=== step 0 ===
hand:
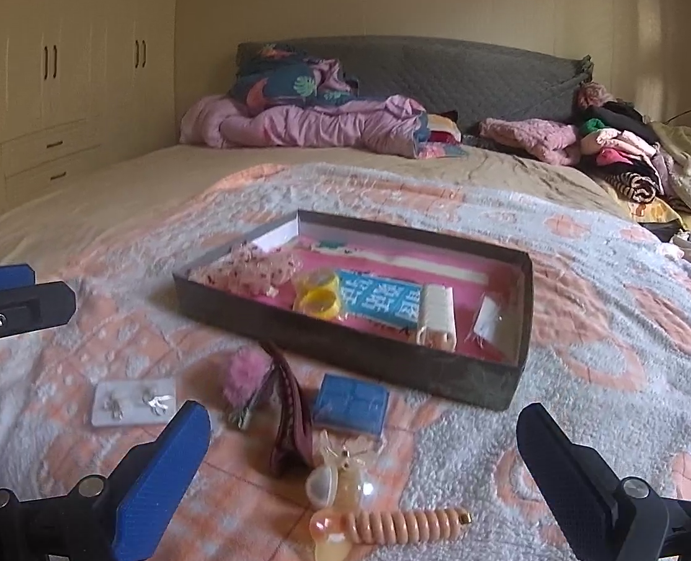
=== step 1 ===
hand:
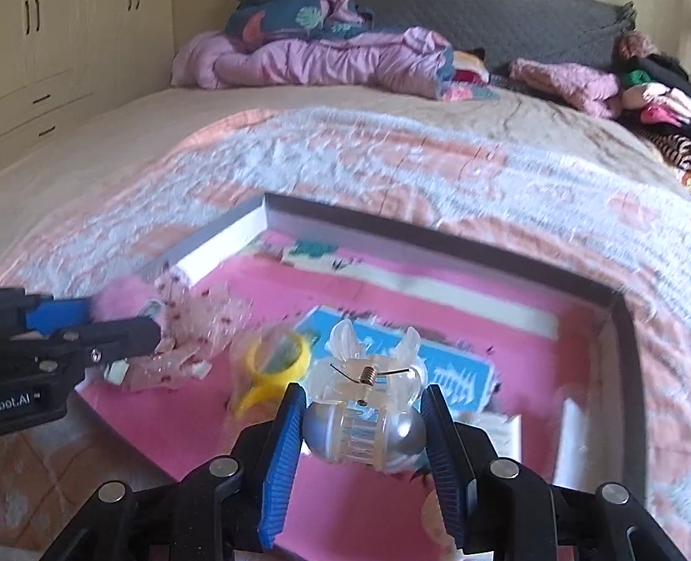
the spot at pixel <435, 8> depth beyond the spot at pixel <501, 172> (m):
1.01
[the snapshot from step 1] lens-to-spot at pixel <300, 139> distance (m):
0.57
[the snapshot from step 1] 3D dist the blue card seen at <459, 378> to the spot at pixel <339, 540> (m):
0.11
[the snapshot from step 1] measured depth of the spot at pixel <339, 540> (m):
0.13
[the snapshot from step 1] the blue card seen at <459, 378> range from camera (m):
0.20
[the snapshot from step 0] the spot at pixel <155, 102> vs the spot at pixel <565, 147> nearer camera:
spot at pixel <565, 147>
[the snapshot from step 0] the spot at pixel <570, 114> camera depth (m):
1.64
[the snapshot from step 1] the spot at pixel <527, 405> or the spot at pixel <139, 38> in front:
spot at pixel <527, 405>
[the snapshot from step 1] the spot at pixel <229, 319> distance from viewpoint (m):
0.20
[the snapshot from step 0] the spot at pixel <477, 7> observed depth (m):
1.75
